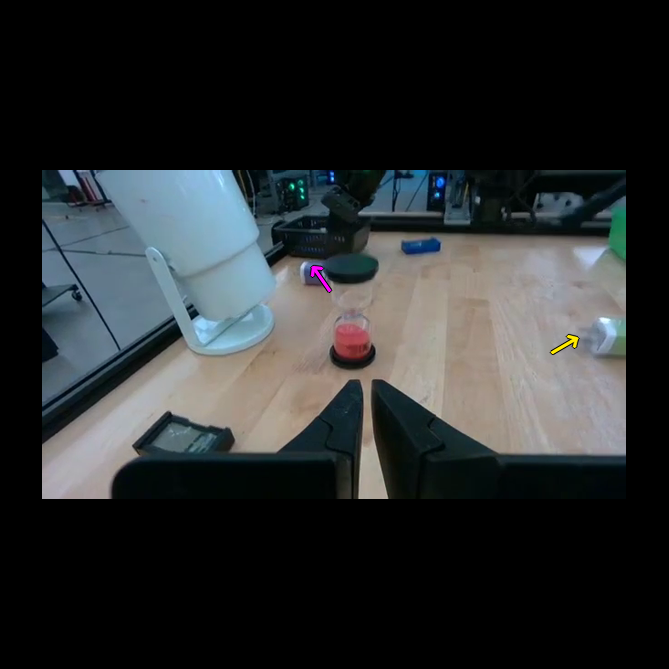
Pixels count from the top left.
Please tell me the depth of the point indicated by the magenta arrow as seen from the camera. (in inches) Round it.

Approx. 17 inches

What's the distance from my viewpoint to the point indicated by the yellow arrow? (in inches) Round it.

Approx. 12 inches

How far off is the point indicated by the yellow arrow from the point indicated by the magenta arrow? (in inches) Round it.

Approx. 13 inches

